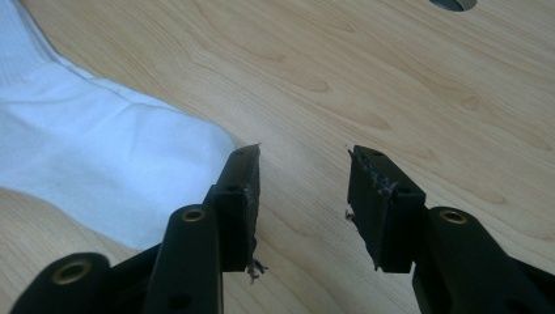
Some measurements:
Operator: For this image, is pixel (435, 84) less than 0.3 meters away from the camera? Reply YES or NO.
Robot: YES
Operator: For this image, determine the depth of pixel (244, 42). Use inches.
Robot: It's 8.7 inches away.
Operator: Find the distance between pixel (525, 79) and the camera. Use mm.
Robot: About 222 millimeters.
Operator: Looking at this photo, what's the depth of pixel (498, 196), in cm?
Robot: Approximately 17.9 centimeters.
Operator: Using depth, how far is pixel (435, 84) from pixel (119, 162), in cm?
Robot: Looks like 22.7 centimeters.
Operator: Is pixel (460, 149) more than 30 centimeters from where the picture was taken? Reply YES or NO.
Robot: NO
